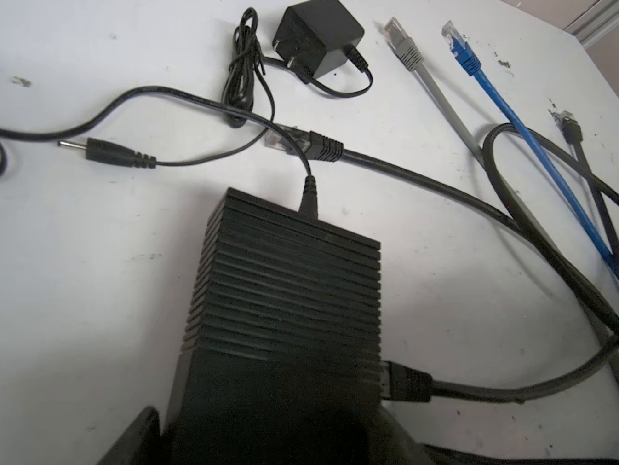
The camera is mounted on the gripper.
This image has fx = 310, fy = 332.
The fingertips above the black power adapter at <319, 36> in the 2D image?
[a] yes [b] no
b
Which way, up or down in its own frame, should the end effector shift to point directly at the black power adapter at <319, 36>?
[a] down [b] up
b
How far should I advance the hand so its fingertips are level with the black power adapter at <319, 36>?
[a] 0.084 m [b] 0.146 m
b
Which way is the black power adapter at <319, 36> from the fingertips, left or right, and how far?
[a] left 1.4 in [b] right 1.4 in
b
